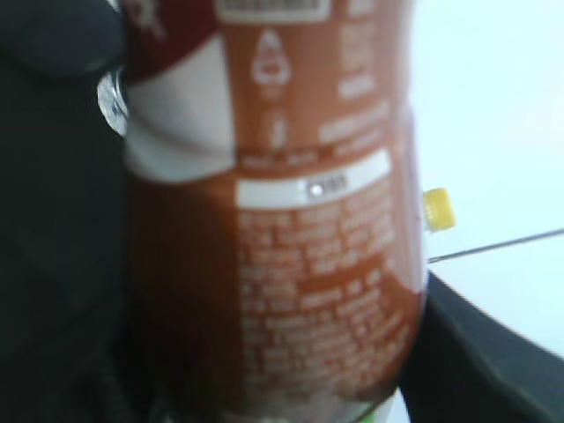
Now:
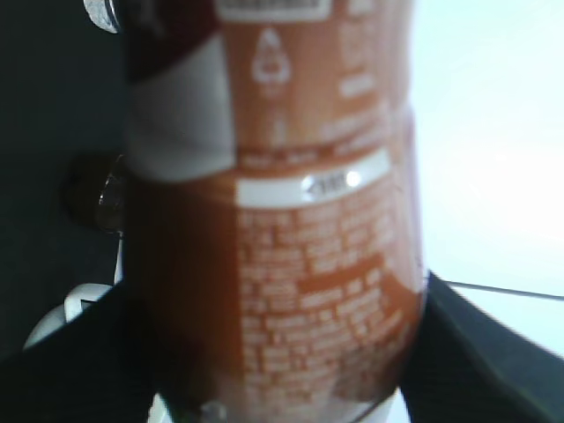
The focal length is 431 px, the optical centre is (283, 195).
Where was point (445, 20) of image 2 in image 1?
out of view
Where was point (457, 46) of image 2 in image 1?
[458, 0]
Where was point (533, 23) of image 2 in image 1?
out of view
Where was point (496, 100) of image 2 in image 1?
[522, 32]
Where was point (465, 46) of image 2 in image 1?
out of view
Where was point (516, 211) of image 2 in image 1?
out of view
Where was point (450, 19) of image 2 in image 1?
out of view
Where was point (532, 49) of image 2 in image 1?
out of view
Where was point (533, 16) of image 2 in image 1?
out of view
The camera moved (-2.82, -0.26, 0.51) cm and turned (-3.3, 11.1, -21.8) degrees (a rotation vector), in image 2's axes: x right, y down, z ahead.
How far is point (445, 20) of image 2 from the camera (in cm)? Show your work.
Same point in image 1: out of view, so can't triangulate
Depth ≈ 48.3 cm
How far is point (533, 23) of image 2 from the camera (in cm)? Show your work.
Same point in image 1: out of view, so can't triangulate
Depth ≈ 48.2 cm
